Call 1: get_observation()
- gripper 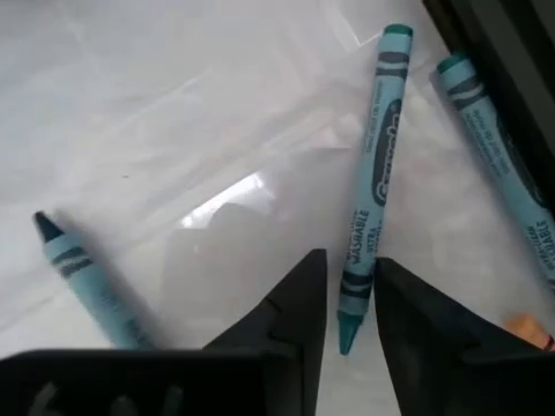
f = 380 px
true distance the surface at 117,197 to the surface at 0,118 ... 5 centimeters
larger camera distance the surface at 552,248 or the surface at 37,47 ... The surface at 37,47
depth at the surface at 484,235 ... 11 centimeters
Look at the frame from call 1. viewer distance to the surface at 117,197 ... 12 centimeters
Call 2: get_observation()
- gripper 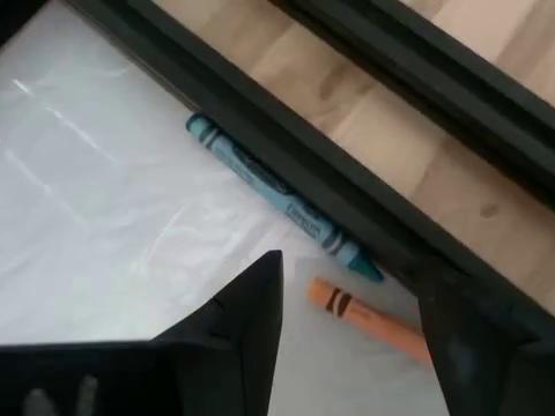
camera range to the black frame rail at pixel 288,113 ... 14 centimeters
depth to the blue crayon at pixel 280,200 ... 14 centimeters
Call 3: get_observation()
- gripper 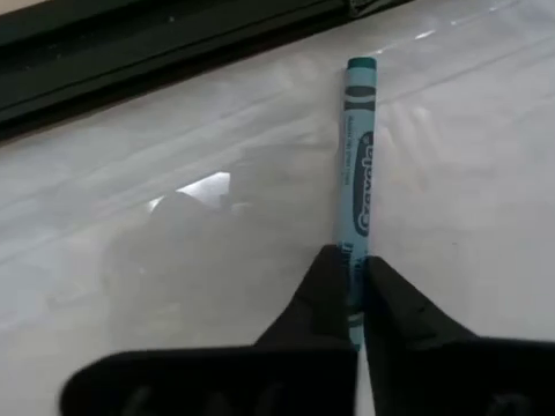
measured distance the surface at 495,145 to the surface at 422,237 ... 4 centimeters
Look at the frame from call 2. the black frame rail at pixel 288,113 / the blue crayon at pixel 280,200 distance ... 3 centimeters
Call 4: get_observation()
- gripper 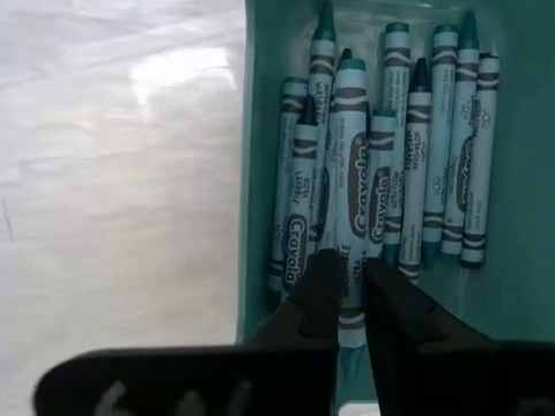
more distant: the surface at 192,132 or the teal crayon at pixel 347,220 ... The surface at 192,132
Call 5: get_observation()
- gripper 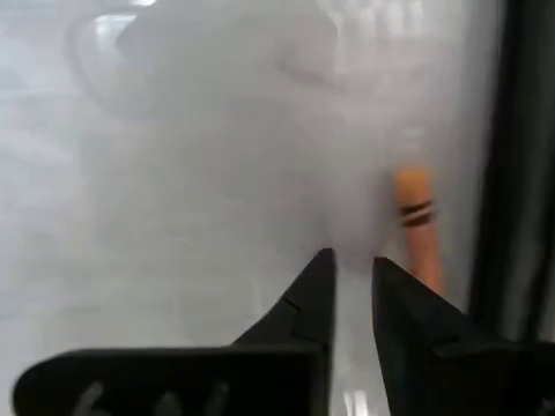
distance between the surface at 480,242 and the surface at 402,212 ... 3 centimeters
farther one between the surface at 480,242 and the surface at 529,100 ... The surface at 480,242
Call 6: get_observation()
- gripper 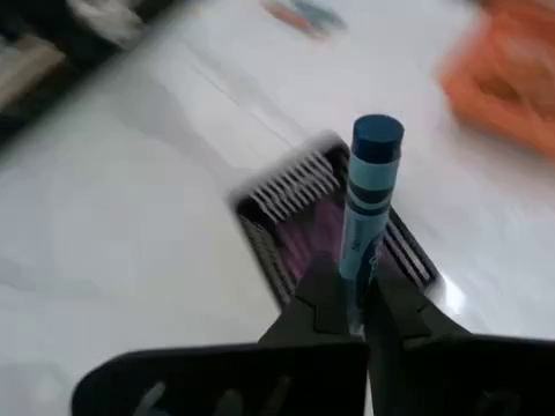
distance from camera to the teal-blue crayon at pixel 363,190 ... 7 centimeters
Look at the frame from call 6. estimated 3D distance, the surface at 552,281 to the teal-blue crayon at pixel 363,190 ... 29 centimeters
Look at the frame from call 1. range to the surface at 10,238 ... 13 centimeters
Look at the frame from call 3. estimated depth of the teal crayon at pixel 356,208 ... 10 centimeters
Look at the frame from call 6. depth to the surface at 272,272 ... 32 centimeters
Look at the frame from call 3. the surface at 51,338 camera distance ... 11 centimeters
